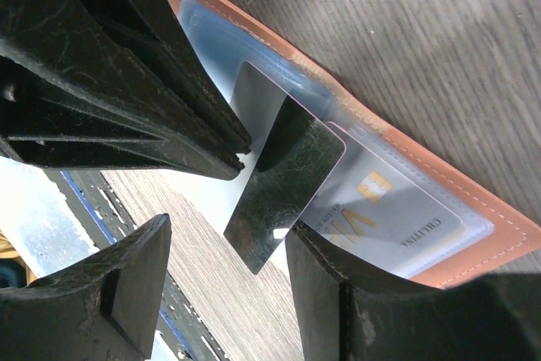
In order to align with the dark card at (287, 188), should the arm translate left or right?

right

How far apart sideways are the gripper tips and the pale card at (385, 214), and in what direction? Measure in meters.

0.057 m to the right

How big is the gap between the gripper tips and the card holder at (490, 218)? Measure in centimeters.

9.7 cm

